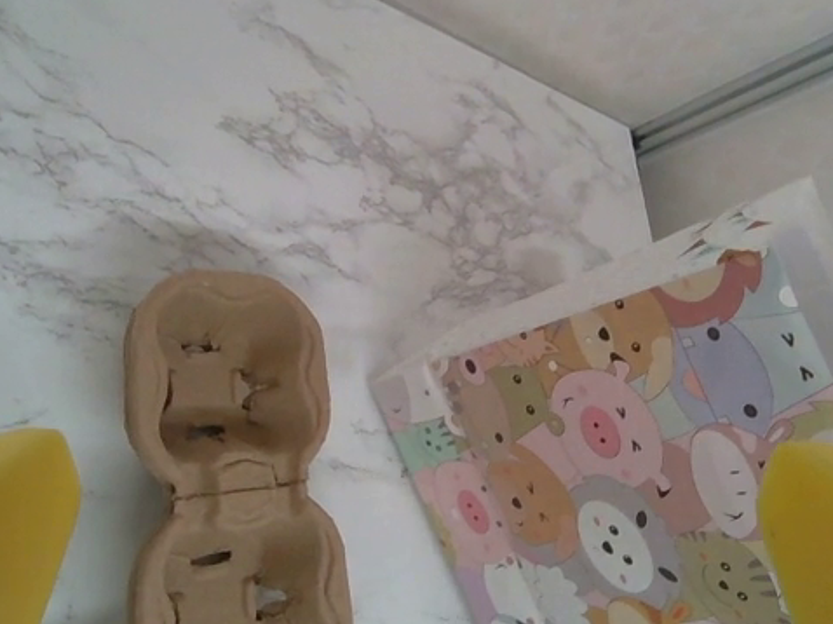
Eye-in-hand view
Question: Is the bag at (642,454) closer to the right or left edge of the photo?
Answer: right

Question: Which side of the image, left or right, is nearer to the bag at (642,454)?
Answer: right

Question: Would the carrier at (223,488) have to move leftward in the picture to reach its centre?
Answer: no

